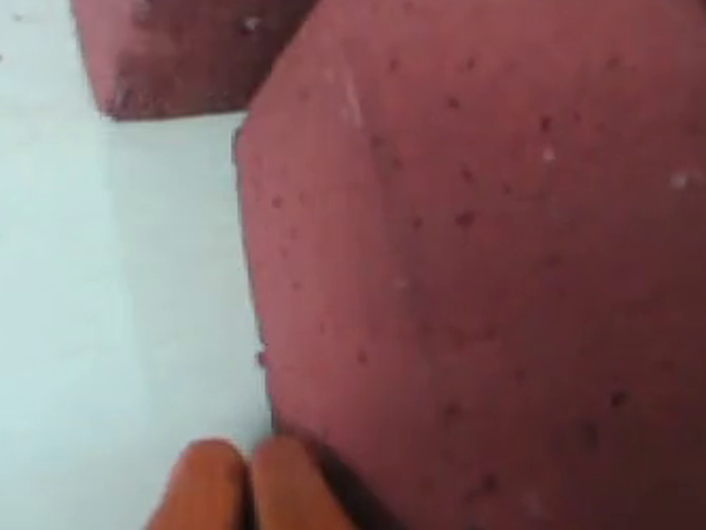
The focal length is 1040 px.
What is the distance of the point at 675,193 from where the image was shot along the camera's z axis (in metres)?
0.11

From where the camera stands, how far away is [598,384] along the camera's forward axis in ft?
0.32

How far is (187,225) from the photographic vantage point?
0.463 feet

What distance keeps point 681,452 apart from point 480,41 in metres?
0.04

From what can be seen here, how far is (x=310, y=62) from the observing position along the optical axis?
0.11 metres

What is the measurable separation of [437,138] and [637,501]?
37 millimetres

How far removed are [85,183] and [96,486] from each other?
40 millimetres

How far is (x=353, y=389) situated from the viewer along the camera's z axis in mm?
110

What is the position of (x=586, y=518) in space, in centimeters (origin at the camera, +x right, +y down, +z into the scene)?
(2.0, 2.2, 9.4)

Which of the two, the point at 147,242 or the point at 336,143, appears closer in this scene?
the point at 336,143

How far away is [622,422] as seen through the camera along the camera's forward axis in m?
0.10

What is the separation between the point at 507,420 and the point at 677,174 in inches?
1.22

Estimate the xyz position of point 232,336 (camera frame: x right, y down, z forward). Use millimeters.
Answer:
(-16, 10, 140)

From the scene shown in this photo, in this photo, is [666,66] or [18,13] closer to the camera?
[666,66]

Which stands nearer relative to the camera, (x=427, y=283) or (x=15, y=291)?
(x=427, y=283)

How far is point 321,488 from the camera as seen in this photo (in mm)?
102

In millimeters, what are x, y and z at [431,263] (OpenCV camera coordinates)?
(7, 0, 98)

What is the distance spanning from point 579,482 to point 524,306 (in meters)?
0.02

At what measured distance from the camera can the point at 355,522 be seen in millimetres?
110

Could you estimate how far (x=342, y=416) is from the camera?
0.11 metres
